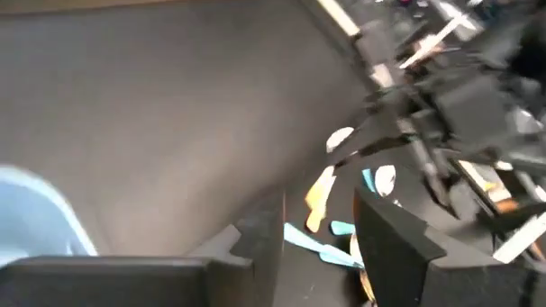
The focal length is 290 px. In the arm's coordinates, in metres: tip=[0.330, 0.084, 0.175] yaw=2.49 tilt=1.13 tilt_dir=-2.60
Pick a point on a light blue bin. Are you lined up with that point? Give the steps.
Light blue bin: pixel (40, 227)
Going straight down, the gripper lands at: (163, 284)
Gap right in the image ≈ -0.085 m
Gap up in the image ≈ 0.011 m
Image right, in the arm's axes = (cos(yaw), sin(yaw)) = (cos(2.49), sin(2.49)) = (-0.795, 0.606)
Image up, in the arm's axes = (-sin(yaw), cos(yaw)) = (-0.606, -0.795)
Move = gap right × image right + gap up × image up = -0.085 × (-0.795, 0.606) + 0.011 × (-0.606, -0.795) = (0.061, -0.060) m
Target = tip + move = (0.330, 0.084) + (0.061, -0.060) = (0.391, 0.024) m
Length of the move = √(0.061² + (-0.060)²) = 0.086 m
Lined up (within 0.02 m)? 0.086 ≥ 0.02, so no
